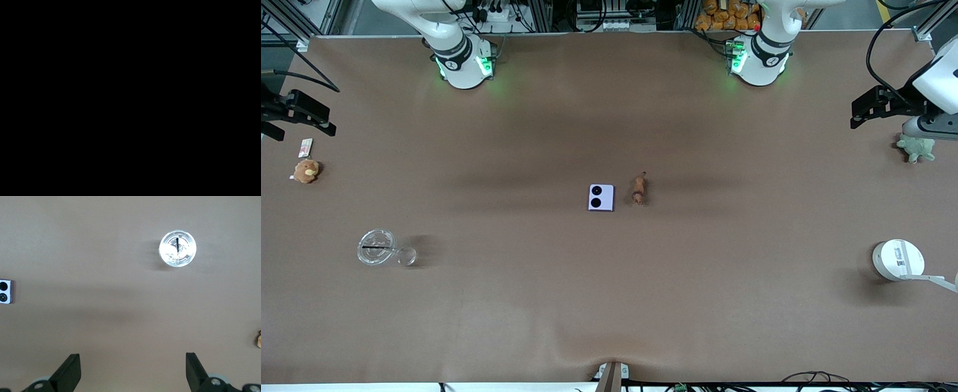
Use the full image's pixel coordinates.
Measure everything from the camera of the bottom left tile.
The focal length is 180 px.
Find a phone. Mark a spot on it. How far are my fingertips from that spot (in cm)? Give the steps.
Where the fingertips would meet: at (133, 356), depth ~ 16.4 cm
Phone: at (4, 291), depth ~ 62.9 cm
Forward = object depth - fingertip depth = 62.9 - 16.4 = 46.5 cm
Right of the fingertips ~ -48.8 cm
Down from the fingertips ~ -5.7 cm
Distance = sqrt(forward**2 + right**2 + down**2) = sqrt(46.5**2 + (-48.8)**2 + (-5.7)**2) = 67.6 cm
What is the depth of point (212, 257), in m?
0.616
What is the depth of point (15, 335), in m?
0.671
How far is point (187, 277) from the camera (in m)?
0.628
